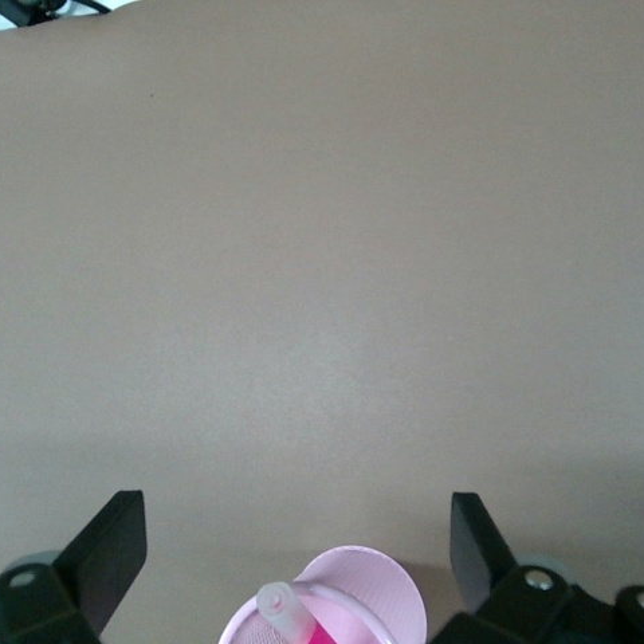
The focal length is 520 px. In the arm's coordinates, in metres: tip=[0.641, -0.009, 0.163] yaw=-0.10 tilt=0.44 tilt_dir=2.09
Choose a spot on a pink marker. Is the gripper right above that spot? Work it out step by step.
Pink marker: pixel (281, 607)
Spot straight below the gripper: (388, 497)
Offset right in the image ≈ -0.026 m
Offset up in the image ≈ -0.036 m
Image right, in the arm's axes = (cos(yaw), sin(yaw)) = (cos(-0.10), sin(-0.10)) = (0.995, -0.100)
Image up, in the arm's axes = (-sin(yaw), cos(yaw)) = (0.100, 0.995)
Move = offset right × image right + offset up × image up = -0.026 × (0.995, -0.100) + (-0.036) × (0.100, 0.995) = (-0.029, -0.033) m
New position = tip + move = (0.641, -0.009) + (-0.029, -0.033) = (0.612, -0.042) m
Distance to move = √((-0.029)² + (-0.033)²) = 0.044 m
Lined up (within 0.02 m)? 0.044 ≥ 0.02, so no
